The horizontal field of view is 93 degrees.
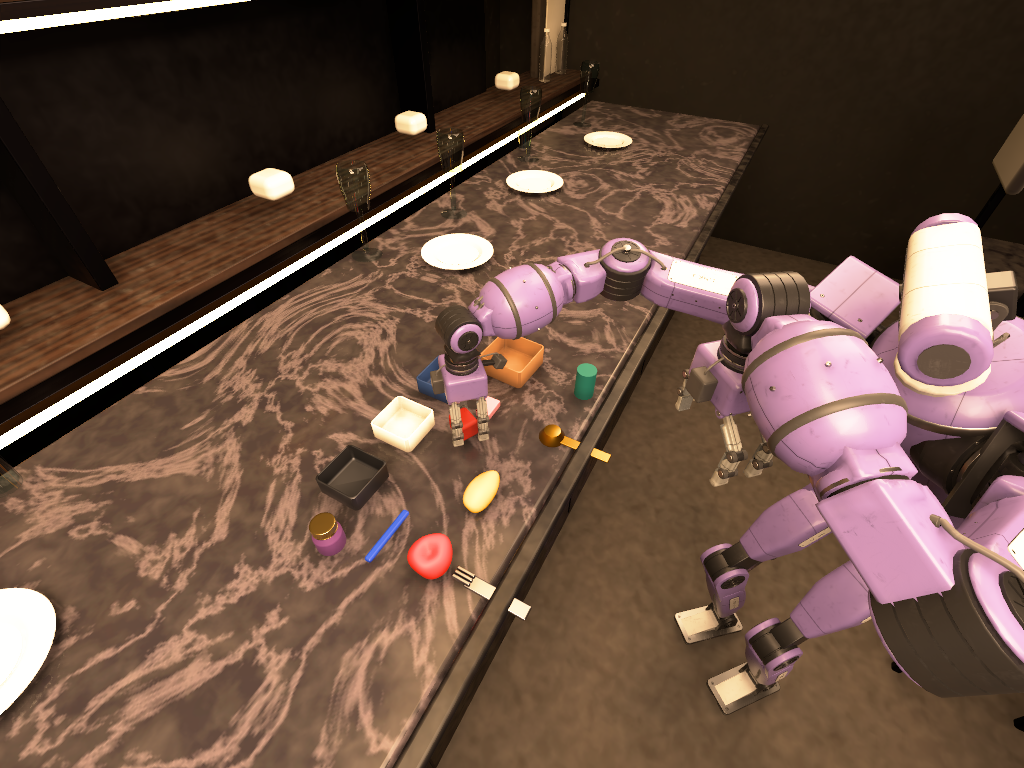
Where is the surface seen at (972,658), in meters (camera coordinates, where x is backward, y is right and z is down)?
(-0.351, 0.330, 0.197)

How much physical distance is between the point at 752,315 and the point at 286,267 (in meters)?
1.505

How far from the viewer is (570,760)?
4.572ft

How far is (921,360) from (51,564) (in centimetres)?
133.8

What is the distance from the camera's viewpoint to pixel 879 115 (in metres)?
2.799

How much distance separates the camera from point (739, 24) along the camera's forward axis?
285.1cm

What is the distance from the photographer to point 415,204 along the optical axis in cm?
273.8

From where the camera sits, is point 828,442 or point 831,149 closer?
point 828,442

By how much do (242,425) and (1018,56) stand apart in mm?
3780

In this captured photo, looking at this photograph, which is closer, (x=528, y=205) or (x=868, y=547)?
(x=868, y=547)

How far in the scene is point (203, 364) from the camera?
1.237m

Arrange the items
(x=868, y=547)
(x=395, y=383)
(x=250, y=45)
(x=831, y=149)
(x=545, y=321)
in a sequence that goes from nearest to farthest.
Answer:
(x=868, y=547), (x=545, y=321), (x=395, y=383), (x=250, y=45), (x=831, y=149)

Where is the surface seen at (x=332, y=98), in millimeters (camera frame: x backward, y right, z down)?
(-2051, -752, -1195)

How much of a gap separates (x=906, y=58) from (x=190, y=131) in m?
3.433

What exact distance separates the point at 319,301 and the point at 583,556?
1.281 metres

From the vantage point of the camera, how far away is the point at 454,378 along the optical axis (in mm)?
904

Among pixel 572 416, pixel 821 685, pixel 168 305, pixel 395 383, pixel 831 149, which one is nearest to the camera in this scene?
pixel 572 416

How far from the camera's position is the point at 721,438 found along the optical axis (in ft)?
7.395

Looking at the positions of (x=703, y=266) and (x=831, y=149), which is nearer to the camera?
(x=703, y=266)

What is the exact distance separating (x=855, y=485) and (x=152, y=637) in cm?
98.1

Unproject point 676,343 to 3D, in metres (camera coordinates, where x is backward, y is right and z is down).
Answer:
(-2.751, 0.924, -0.227)

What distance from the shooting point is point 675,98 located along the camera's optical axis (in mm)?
3234

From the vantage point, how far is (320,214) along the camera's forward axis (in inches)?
69.40
